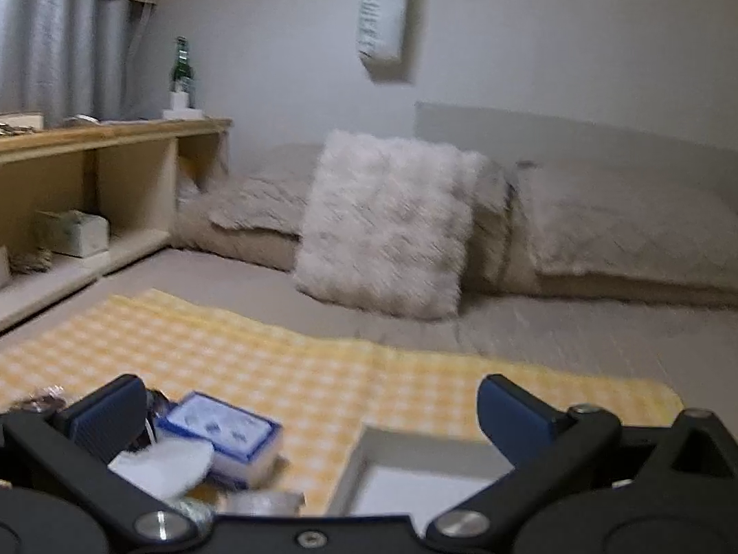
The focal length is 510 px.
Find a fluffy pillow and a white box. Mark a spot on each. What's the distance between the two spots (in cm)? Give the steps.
Fluffy pillow: at (387, 223), depth ≈ 99.8 cm
White box: at (82, 235), depth ≈ 102.5 cm
Offset across the image ≈ 64.6 cm
Depth offset = 102.5 - 99.8 = 2.7 cm
Total distance = √(offset across the image² + depth offset²) = √(64.6² + 2.7²) = 64.7 cm
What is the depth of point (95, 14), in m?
1.238
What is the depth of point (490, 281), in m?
1.086
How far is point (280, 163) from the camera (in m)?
1.295
